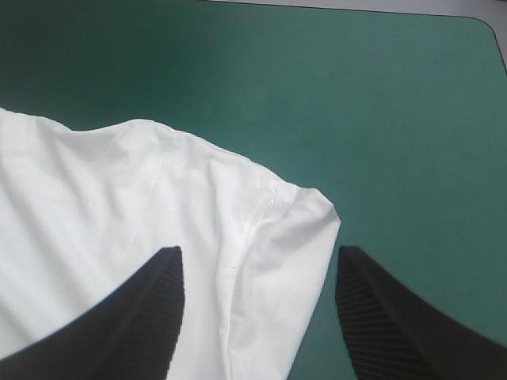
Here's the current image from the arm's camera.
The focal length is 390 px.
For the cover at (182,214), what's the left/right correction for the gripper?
About 7.4 cm to the left.
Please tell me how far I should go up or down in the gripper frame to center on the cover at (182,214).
The gripper should go 11.1 cm down.
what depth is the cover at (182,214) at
Approximately 40.3 cm.
